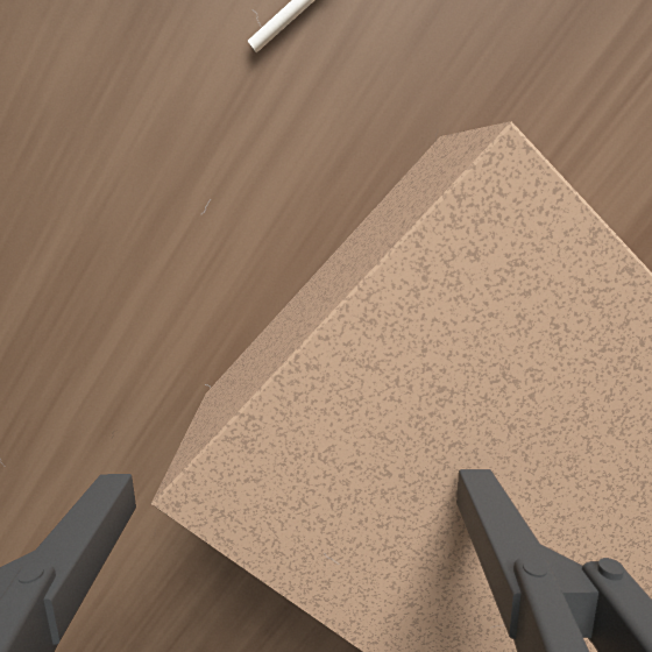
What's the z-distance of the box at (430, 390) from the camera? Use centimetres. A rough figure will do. approximately 14cm
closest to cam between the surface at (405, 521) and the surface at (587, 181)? the surface at (405, 521)
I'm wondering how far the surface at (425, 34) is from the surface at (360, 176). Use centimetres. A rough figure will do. approximately 5cm
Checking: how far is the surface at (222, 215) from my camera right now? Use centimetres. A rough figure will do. approximately 20cm
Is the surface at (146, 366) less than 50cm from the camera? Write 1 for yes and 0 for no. 1
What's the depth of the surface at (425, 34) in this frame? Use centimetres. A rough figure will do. approximately 18cm
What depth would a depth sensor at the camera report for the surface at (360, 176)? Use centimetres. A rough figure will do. approximately 19cm
